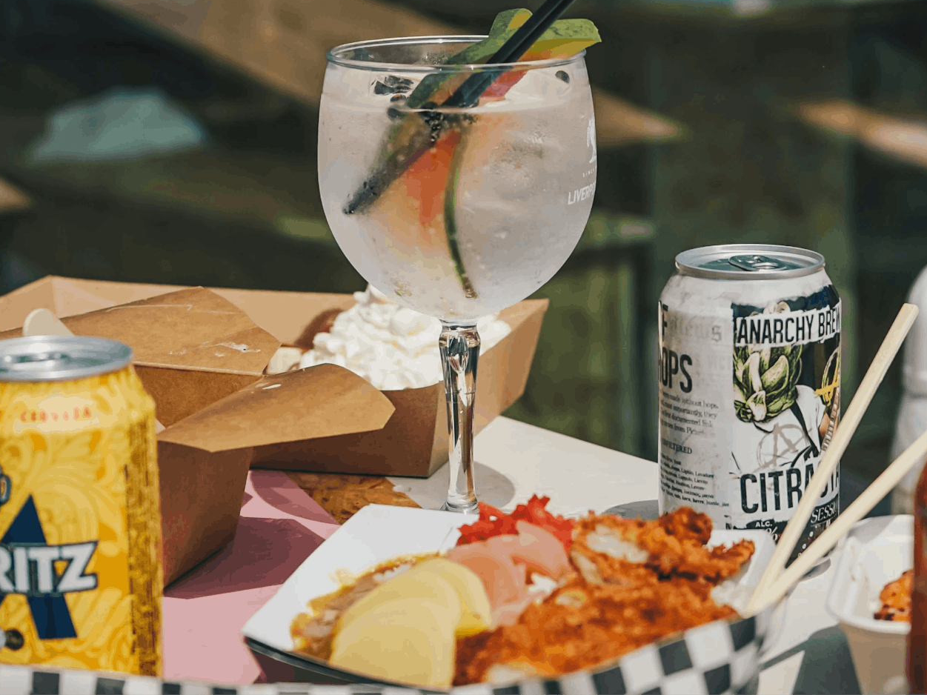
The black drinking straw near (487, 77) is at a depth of 681 millimetres.
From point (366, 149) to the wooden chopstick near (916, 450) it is 233 millimetres.
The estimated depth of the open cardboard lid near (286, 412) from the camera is 678 millimetres.
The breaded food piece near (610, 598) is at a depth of 613 millimetres.
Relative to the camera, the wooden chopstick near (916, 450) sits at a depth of 603 millimetres.
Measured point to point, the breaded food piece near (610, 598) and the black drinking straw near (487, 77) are 196 millimetres apart.
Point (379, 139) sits 693 millimetres from the camera.
